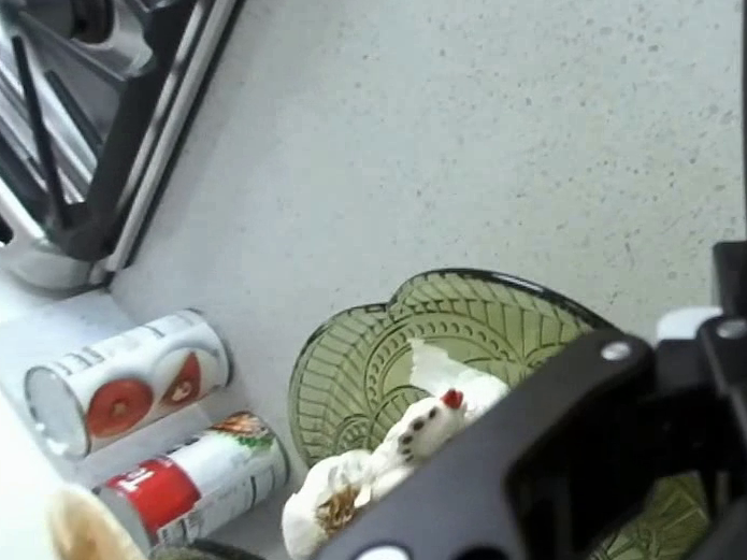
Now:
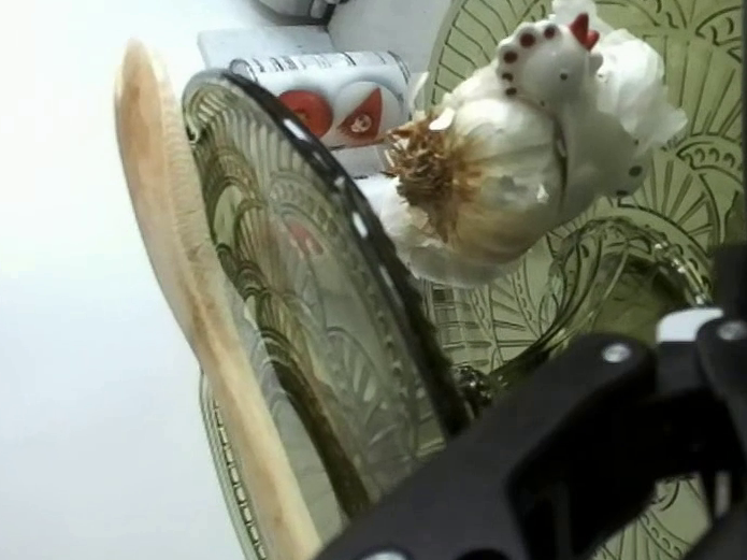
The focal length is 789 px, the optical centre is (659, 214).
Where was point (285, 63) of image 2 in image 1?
[91, 357]
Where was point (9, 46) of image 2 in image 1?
out of view
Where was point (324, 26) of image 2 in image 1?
[104, 288]
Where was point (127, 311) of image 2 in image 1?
out of view
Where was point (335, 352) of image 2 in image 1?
out of view
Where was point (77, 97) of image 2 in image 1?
out of view
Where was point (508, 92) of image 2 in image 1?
[409, 460]
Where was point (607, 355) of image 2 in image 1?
on the gripper
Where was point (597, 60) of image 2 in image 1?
[464, 408]
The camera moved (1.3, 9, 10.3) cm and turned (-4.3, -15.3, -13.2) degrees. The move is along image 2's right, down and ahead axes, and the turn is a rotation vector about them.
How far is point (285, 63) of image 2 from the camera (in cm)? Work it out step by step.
Match in image 1: (91, 357)
Lens distortion: small
With the camera's turn undone = (91, 357) rotated by (4.3, 15.3, 13.2) degrees = (357, 189)
Shift in y = 189 − 63 = 126 px
Pixels from centre = 189 − 214 = -25 px
Depth = (focal length × move down − pixels from centre × move ahead) ÷ shift = (789 × 9 − (-25) × 10.3) ÷ 126 = (7101 − (-257.5)) ÷ 126 = 7358.5 ÷ 126 = 58.4 cm
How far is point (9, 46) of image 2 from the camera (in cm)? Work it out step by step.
Match in image 1: out of view, so can't triangulate
Estimated depth ≈ 59.8 cm
